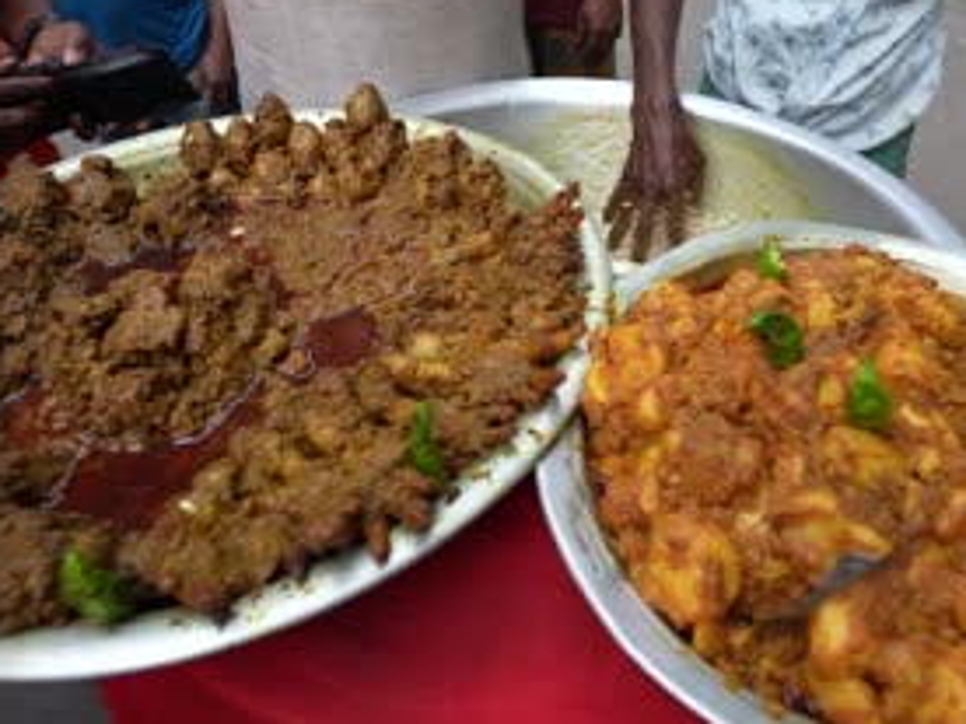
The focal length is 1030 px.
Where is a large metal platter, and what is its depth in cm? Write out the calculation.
Position in the image: (726, 141)
Endpoints: (397, 106), (957, 232)
Span in pixels = sqrt((957 - 397)^2 + (232 - 106)^2) = 574 px
Real span ≈ 64.9 cm
Depth = focal length * real span / span in pixels = 1030 * 64.9 / 574 = 116.5 cm
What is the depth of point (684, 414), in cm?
70.1
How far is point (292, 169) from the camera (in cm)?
98.4
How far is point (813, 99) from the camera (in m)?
1.152
